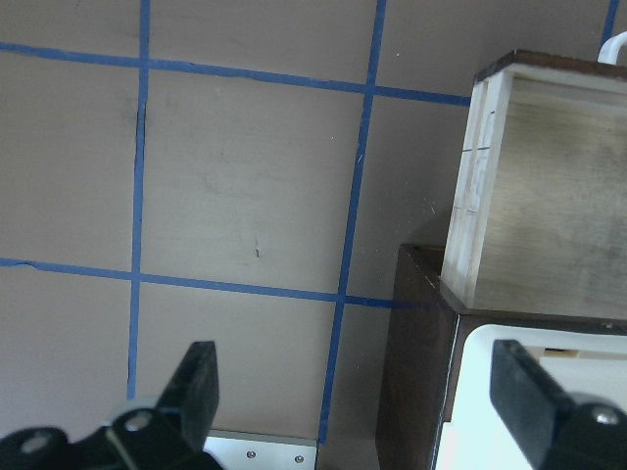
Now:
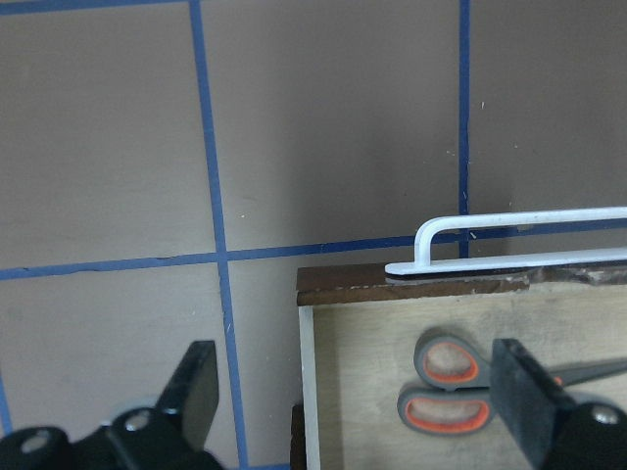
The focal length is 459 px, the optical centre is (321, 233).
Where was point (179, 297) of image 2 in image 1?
[323, 120]
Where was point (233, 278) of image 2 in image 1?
[375, 111]
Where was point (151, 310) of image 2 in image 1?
[295, 128]
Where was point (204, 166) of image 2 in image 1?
[375, 1]
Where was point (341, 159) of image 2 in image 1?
[498, 19]
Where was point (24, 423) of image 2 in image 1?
[153, 213]
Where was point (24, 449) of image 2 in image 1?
on the gripper
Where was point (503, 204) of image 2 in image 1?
out of view
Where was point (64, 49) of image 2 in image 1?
out of view
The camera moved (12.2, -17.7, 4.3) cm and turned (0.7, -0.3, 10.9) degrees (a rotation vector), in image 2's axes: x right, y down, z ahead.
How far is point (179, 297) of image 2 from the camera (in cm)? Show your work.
Same point in image 1: (323, 120)
Lens distortion: small
With the camera's turn undone = (323, 120) rotated by (-0.7, 0.3, -10.9) degrees = (305, 127)
Parallax in y = 127 - 297 = -170 px
Pixels from centre = 127 - 233 = -106 px
Depth = (focal length * move down - pixels from centre * move ahead) / parallax = (459 * (-17.7) - (-106) * 4.3) / (-170) = (-8124.3 - (-455.8)) / (-170) = -7668.5 / (-170) = 45.1 cm
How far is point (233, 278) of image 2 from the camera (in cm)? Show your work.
Same point in image 1: (375, 111)
Lens distortion: small
With the camera's turn undone = (375, 111) rotated by (-0.7, 0.3, -10.9) degrees = (354, 109)
Parallax in y = 109 - 278 = -169 px
Pixels from centre = 109 - 233 = -124 px
Depth = (focal length * move down - pixels from centre * move ahead) / parallax = (459 * (-17.7) - (-124) * 4.3) / (-169) = (-8124.3 - (-533.2)) / (-169) = -7591.1 / (-169) = 44.9 cm
